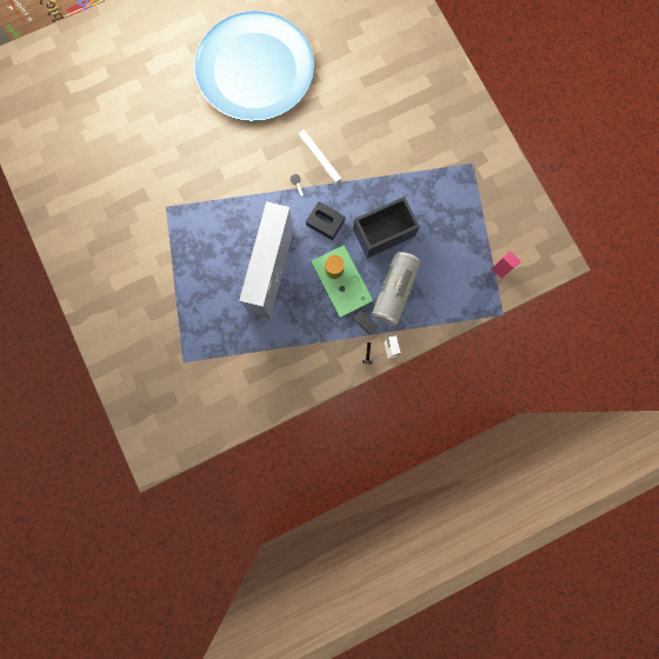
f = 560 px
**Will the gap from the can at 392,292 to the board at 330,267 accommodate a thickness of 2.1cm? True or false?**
False.

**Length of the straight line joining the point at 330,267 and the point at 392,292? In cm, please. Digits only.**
12.7

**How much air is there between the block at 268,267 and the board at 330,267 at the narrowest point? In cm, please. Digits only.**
5.0

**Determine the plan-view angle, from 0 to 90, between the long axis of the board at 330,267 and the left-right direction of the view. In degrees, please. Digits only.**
63

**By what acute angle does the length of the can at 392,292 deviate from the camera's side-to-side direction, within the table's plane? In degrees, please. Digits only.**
69

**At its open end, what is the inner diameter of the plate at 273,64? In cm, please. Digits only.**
24.6

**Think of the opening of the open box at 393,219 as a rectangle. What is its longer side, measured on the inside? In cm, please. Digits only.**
9.5

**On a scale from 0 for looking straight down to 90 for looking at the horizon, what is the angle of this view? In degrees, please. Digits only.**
9

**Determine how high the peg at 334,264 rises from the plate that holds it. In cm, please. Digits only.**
4.2

